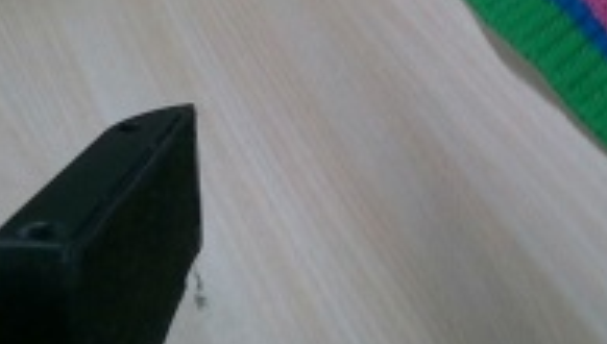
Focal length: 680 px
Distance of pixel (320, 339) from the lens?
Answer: It's about 17.9 cm away.
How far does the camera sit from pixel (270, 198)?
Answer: 19.4 cm.
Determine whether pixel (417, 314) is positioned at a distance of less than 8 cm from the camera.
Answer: No
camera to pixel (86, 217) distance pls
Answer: About 7.0 cm.
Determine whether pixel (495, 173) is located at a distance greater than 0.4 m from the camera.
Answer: No
